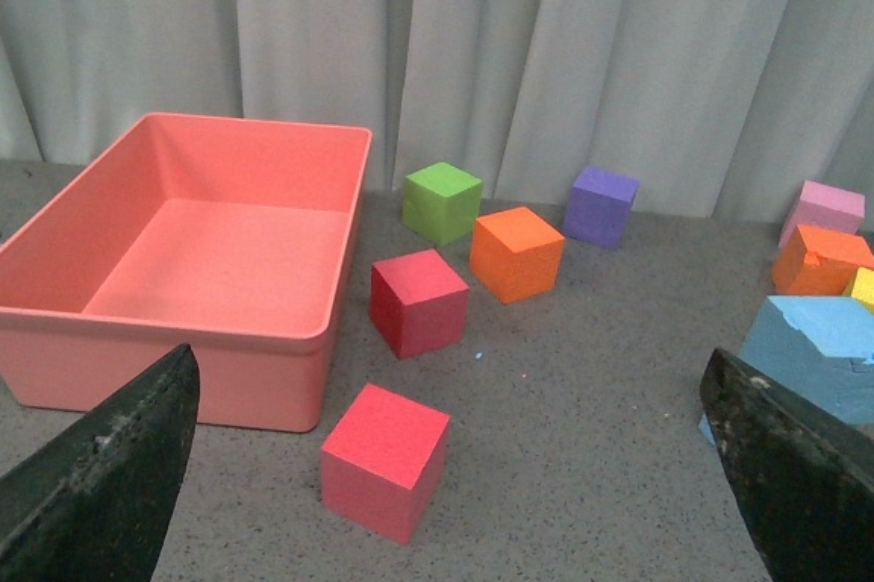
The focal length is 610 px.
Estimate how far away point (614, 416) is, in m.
0.457
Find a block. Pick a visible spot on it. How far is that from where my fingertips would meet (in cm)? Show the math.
Where the fingertips would meet: pixel (449, 367), depth ~ 10.2 cm
Block: pixel (383, 453), depth ~ 34.8 cm
Forward = object depth - fingertip depth = 34.8 - 10.2 = 24.6 cm
Right of the fingertips ~ -1.3 cm
Down from the fingertips ~ 9.5 cm
Distance = sqrt(forward**2 + right**2 + down**2) = sqrt(24.6**2 + (-1.3)**2 + 9.5**2) = 26.4 cm
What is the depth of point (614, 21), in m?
0.626
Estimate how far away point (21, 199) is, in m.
0.691
